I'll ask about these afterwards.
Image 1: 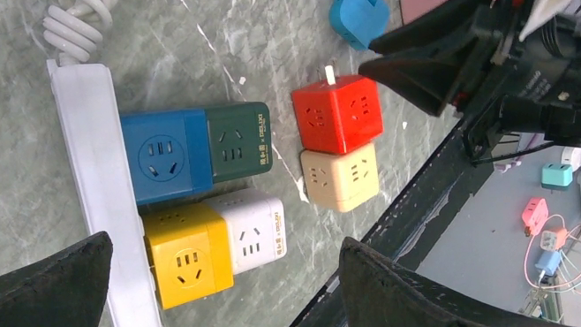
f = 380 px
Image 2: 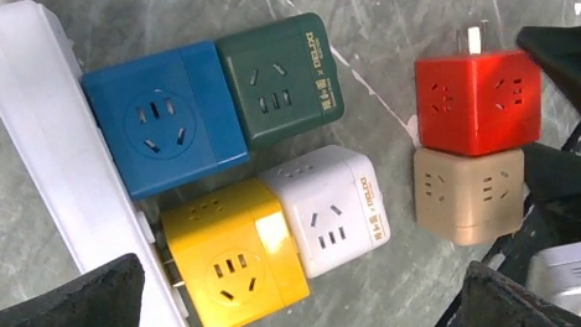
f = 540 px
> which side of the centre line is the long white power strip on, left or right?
left
